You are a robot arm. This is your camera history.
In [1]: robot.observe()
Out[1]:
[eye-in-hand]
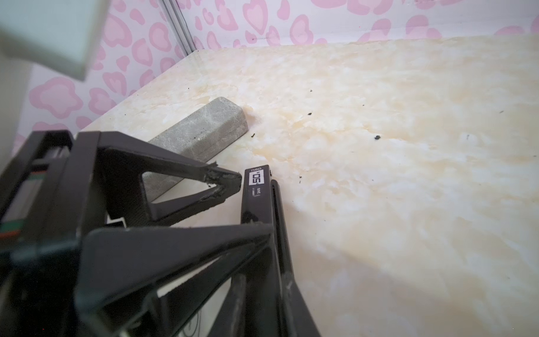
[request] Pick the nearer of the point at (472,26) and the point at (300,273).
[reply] Of the point at (472,26) and the point at (300,273), the lower depth value goes to the point at (300,273).
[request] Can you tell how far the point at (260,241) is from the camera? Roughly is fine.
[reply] The distance between the lens and the point at (260,241) is 0.10 m.
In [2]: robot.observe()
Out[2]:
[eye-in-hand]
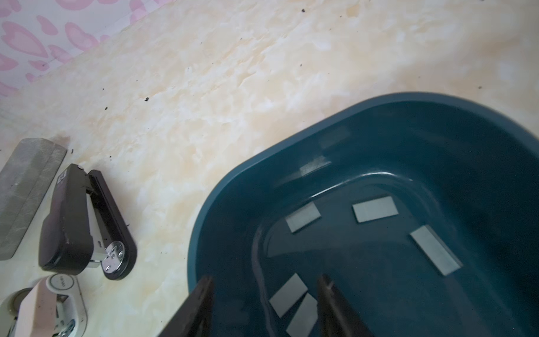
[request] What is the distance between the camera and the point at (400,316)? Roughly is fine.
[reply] Measured from the camera, the point at (400,316) is 0.12 m away.
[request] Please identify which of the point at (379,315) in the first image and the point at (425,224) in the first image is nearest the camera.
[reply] The nearer to the camera, of the point at (379,315) in the first image and the point at (425,224) in the first image, is the point at (379,315) in the first image.
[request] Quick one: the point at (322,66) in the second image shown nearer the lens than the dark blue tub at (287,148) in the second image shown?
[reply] No.
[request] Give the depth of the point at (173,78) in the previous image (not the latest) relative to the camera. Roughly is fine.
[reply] The point at (173,78) in the previous image (not the latest) appears at a camera distance of 0.50 m.
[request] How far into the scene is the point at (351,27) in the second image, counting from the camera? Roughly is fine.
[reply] The depth at the point at (351,27) in the second image is 0.22 m.
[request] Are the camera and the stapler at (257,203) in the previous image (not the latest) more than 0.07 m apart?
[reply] Yes.
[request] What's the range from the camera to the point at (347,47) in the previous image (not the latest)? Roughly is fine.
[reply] The distance from the camera to the point at (347,47) in the previous image (not the latest) is 0.38 m.
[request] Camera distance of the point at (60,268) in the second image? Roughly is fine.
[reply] The distance from the camera to the point at (60,268) in the second image comes out to 0.15 m.
